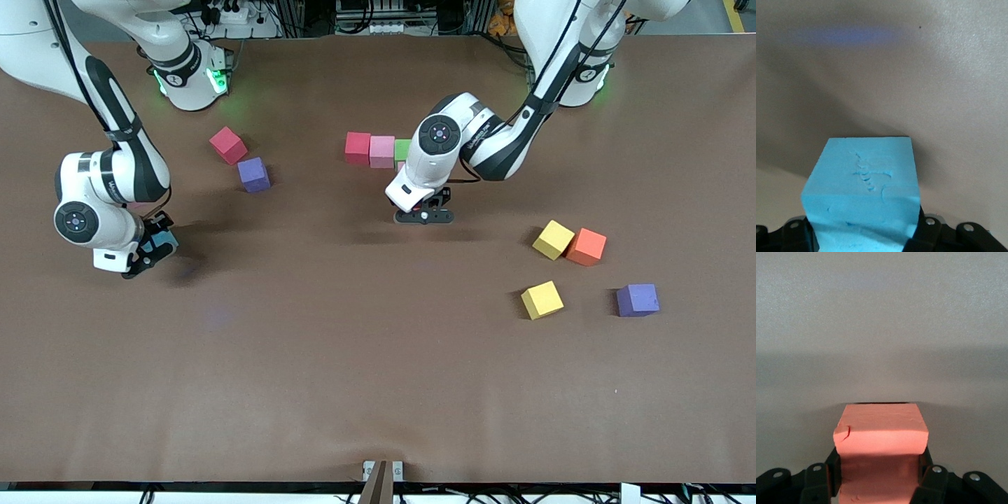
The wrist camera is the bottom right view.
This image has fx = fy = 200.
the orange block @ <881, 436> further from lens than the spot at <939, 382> no
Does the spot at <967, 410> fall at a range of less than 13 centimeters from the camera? no
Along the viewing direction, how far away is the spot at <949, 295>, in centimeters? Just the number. 17.1
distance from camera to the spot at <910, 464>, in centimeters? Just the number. 13.8
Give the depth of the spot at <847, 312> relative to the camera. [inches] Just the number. 6.9
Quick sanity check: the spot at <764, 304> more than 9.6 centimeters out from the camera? yes
